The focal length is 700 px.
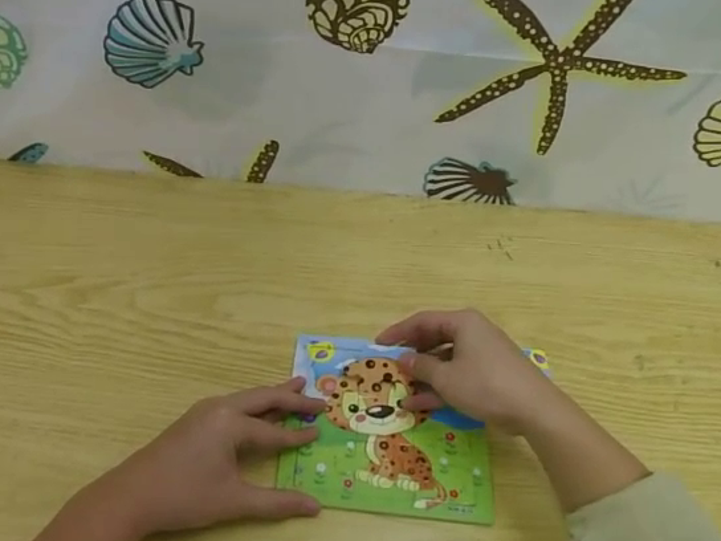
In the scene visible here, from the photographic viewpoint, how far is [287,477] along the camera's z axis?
50.9 centimetres

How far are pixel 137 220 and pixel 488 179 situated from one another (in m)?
0.347

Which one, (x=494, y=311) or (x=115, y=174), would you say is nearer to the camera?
(x=494, y=311)

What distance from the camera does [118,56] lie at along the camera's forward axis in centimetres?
56.7

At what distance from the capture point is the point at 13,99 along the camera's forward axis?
63.5cm

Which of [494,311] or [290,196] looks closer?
[494,311]

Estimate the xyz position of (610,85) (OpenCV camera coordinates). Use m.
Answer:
(0.212, -0.175, 0.597)

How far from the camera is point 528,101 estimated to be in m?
0.613

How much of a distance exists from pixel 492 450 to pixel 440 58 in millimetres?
345

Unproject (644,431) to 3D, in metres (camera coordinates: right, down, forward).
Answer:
(0.215, 0.132, 0.578)

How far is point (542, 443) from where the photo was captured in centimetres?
46.2

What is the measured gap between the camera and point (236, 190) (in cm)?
71.4

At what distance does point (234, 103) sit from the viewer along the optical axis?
2.068 feet

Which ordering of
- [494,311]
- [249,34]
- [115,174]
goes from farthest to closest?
1. [115,174]
2. [494,311]
3. [249,34]

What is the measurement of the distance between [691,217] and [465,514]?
1.377ft

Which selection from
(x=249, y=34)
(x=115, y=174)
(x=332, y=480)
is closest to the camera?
(x=332, y=480)

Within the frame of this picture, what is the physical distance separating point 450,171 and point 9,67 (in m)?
0.432

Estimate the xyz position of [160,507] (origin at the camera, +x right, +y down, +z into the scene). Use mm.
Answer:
(-122, 156, 442)

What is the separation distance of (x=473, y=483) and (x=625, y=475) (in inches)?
4.63

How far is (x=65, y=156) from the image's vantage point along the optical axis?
27.43 inches

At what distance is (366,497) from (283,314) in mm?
175

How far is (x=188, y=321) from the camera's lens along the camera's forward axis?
0.590 metres
